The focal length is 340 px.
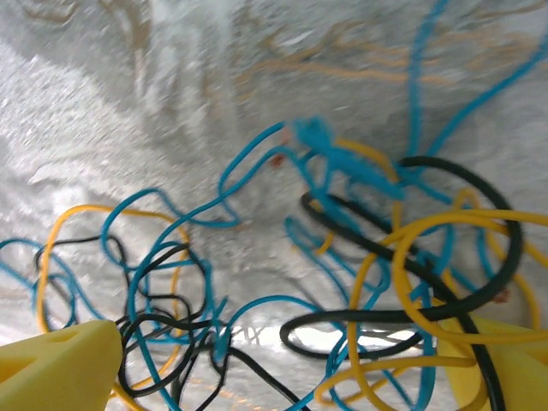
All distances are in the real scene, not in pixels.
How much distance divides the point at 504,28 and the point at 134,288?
0.510 feet

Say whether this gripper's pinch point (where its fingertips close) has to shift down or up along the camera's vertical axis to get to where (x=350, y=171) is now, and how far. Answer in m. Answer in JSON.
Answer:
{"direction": "up", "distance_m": 0.046}

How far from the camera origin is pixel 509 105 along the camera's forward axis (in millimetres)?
87

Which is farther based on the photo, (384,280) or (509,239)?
(384,280)

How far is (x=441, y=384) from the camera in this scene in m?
0.105

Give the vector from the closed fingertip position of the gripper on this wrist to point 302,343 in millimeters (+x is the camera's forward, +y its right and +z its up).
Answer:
(28, 9, -15)

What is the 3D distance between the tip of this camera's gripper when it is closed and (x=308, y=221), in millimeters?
37

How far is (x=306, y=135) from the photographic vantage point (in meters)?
0.108

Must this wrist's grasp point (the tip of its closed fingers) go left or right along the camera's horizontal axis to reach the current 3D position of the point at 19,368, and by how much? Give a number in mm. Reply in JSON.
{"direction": "left", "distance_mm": 56}

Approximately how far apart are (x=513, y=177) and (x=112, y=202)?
5.73 inches

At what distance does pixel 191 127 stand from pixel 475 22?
9.3 centimetres

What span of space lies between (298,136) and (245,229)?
0.039 m

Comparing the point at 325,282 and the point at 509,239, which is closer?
the point at 509,239

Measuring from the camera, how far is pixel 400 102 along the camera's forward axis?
9.7 centimetres

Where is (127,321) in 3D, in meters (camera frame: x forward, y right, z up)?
(0.150, -0.067, -0.052)

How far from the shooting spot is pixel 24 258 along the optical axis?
0.569ft

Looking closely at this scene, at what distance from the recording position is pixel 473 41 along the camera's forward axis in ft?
0.288

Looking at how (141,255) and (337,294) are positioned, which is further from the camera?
(141,255)

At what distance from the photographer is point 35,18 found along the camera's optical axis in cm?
14.3

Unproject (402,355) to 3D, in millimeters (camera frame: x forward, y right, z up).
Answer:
(108, 41, -49)

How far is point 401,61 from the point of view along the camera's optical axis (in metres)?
0.095

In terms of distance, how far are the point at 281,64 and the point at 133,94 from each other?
2.46 inches

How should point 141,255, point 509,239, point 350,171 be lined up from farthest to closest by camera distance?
point 141,255 → point 350,171 → point 509,239

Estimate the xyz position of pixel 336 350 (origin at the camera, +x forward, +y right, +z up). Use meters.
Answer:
(0.117, 0.022, -0.051)

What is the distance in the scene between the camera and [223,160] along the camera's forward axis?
121mm

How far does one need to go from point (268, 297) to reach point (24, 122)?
0.141 meters

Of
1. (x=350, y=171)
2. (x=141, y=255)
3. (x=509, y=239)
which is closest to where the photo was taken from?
(x=509, y=239)
